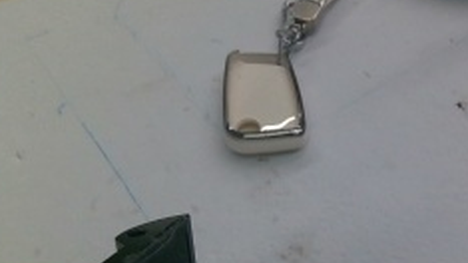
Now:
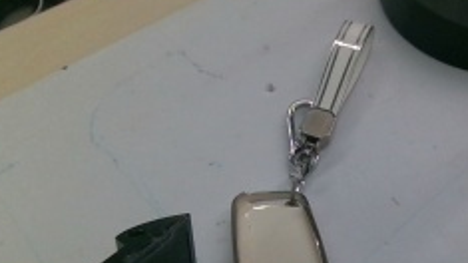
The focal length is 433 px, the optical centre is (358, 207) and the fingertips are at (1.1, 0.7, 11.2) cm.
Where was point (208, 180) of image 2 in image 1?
[209, 50]
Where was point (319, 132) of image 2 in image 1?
[306, 15]
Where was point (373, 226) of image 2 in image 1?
[346, 90]
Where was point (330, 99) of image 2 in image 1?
out of view
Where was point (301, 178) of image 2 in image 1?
[288, 45]
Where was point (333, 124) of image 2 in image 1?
[318, 12]
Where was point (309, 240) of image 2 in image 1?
[290, 91]
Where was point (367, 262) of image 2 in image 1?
[338, 114]
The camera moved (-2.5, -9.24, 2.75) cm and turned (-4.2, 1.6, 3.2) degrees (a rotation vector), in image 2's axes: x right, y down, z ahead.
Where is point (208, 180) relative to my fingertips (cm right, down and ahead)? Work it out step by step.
In image 1: (209, 50)
Lens distortion: small
Corrected for the turn = (209, 50) rotated by (4.2, -1.6, -3.2) degrees = (181, 21)
Parallax in y = 21 - 180 = -159 px
Pixels from centre = 21 - 207 = -186 px
Depth = (focal length * move down - pixels from centre * move ahead) / parallax = (433 * (-9.24) - (-186) * 2.75) / (-159) = (-4000.92 - (-511.5)) / (-159) = -3489.42 / (-159) = 21.9 cm
Right of the camera = (x - centre x) * depth / focal length = (208 - 358) * 21.9 / 433 = -7.6 cm
Down from the camera = (y - centre y) * depth / focal length = (180 - 207) * 21.9 / 433 = -1.4 cm
Offset = (right, down, depth) - fingertips = (-7.6, -1.4, 21.9) - (1.1, 0.7, 11.2) = (-8.7, -2.1, 10.7) cm
Between the fingers? no
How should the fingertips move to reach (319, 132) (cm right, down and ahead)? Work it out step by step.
In image 1: (306, 15)
Lens distortion: small
Corrected for the turn = (306, 15) rotated by (4.2, -1.6, -3.2) degrees = (280, -21)
Parallax in y = -21 - 132 = -153 px
Pixels from centre = -21 - 207 = -228 px
Depth = (focal length * move down - pixels from centre * move ahead) / parallax = (433 * (-9.24) - (-228) * 2.75) / (-153) = (-4000.92 - (-627)) / (-153) = -3373.92 / (-153) = 22.1 cm
Right of the camera = (x - centre x) * depth / focal length = (319 - 358) * 22.1 / 433 = -2.0 cm
Down from the camera = (y - centre y) * depth / focal length = (132 - 207) * 22.1 / 433 = -3.8 cm
Offset = (right, down, depth) - fingertips = (-2.0, -3.8, 22.1) - (1.1, 0.7, 11.2) = (-3.1, -4.5, 10.9) cm
Between the fingers? no
